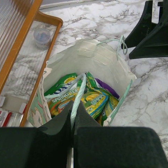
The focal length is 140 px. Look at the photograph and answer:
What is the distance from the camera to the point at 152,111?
0.503 meters

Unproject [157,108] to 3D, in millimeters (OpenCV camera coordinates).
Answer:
(272, 90, 508)

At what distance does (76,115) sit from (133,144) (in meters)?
0.072

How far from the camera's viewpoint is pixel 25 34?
1.196ft

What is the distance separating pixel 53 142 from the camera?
0.151 ft

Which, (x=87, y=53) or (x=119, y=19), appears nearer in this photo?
(x=87, y=53)

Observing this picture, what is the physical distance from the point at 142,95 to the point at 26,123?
424 millimetres

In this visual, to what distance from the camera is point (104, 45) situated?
329mm

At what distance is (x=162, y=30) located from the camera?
0.262 m

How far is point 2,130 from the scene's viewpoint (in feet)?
0.107

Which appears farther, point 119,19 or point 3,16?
point 119,19

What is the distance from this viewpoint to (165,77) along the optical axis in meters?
0.552

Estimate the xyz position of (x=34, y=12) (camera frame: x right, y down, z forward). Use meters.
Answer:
(-0.142, -0.204, 0.391)

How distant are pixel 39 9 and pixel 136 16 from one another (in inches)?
17.29

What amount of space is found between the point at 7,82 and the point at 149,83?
529 millimetres

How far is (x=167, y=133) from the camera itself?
0.483 metres

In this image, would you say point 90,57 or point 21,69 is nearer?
point 90,57
